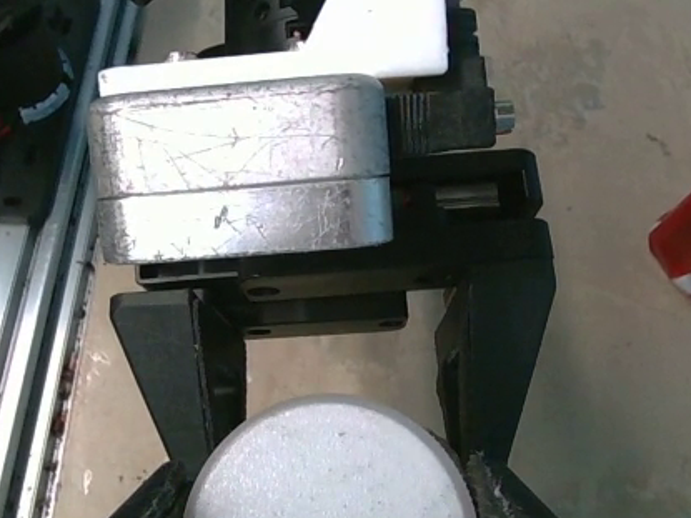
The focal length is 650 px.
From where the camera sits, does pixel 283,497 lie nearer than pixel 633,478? yep
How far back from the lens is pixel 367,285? 15.6 cm
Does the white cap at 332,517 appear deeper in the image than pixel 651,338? nope
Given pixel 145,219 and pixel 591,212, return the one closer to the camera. pixel 145,219
